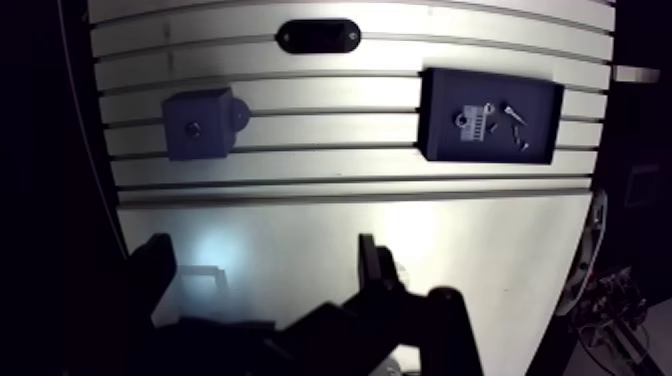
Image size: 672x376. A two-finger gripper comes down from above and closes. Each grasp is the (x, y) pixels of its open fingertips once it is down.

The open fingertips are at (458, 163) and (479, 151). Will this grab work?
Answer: No

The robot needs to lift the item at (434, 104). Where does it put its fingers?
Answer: [[466, 169], [470, 145]]

